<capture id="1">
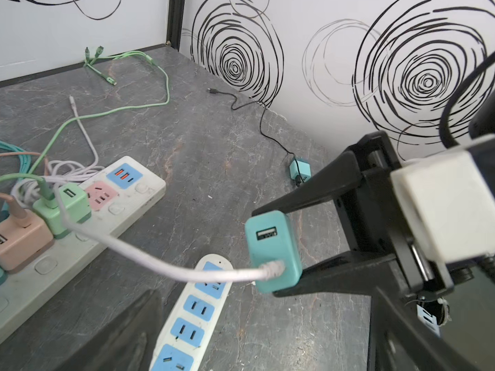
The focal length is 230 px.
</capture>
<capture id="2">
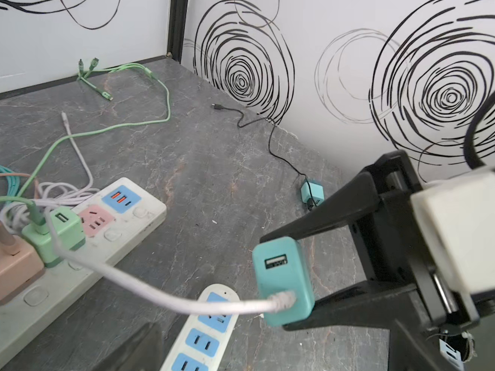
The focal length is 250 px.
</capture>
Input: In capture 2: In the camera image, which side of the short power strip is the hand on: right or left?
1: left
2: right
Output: 2
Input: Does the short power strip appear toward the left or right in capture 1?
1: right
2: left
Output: 2
